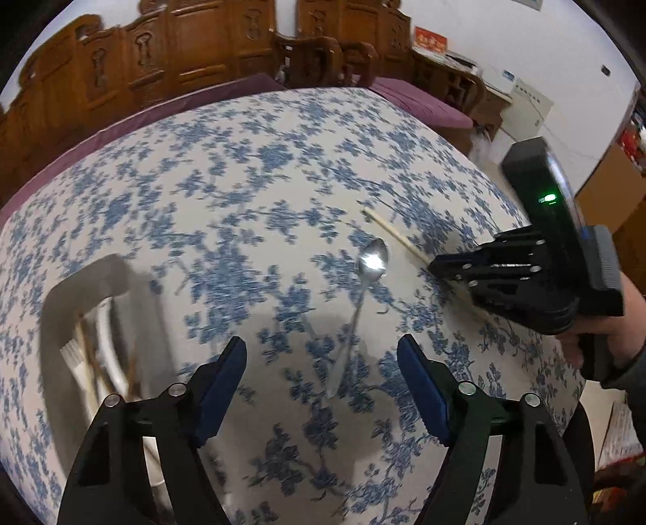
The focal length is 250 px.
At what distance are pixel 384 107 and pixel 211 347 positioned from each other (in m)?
0.578

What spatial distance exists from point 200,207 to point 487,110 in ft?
5.337

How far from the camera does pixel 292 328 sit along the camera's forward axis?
0.631 feet

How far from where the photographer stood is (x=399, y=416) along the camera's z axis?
0.163 meters

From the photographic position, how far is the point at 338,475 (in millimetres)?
136

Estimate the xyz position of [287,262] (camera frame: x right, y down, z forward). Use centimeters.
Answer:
(-3.2, -1.1, 22.3)

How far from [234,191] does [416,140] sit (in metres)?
0.341

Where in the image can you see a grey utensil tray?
(80,355)

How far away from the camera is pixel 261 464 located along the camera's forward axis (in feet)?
0.443

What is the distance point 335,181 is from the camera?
0.949 ft

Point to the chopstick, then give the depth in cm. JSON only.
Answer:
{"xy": [394, 234], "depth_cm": 25.5}

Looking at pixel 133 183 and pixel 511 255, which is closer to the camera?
pixel 511 255

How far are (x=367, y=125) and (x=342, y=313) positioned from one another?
367 mm

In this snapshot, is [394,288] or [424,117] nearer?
[394,288]

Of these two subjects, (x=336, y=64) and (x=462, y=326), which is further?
(x=336, y=64)

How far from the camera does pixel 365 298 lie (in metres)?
0.213

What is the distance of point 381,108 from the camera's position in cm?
45.9

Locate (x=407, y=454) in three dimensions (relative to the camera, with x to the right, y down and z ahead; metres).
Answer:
(0.066, 0.139, 0.146)

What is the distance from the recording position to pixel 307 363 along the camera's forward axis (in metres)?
0.179

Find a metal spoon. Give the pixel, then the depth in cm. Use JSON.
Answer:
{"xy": [372, 262], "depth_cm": 21.9}
